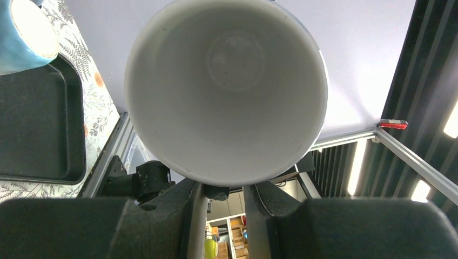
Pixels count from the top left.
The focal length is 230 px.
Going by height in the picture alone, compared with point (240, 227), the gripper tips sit higher.
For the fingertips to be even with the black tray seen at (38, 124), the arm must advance 16.5 centimetres.
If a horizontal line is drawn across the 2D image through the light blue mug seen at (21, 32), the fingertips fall below it.
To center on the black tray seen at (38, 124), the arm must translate left.
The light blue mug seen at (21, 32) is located 28.5 centimetres from the end effector's fingertips.
